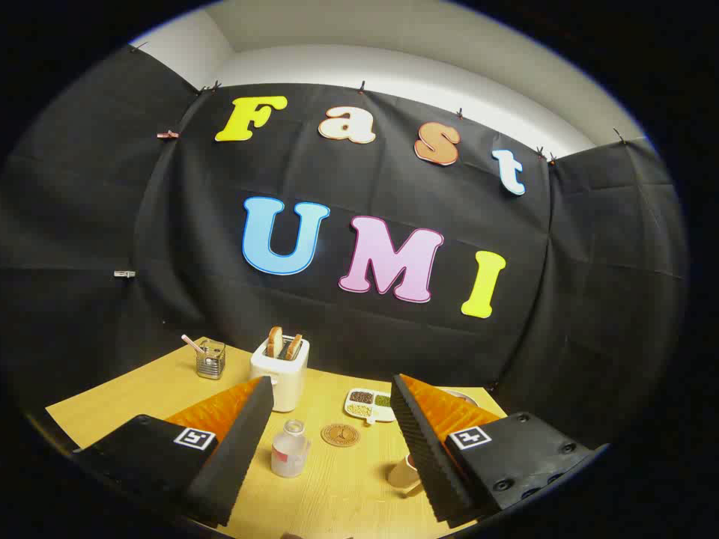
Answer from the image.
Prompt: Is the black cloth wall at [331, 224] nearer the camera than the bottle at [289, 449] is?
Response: No

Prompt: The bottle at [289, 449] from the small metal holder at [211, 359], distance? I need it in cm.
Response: 41.3 cm

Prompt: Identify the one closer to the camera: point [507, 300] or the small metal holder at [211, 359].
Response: The small metal holder at [211, 359]

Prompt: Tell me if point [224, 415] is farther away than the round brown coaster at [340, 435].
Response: No

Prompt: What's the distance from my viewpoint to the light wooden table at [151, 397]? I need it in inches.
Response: 13.6 in

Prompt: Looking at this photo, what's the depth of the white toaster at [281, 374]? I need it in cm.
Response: 46.0 cm

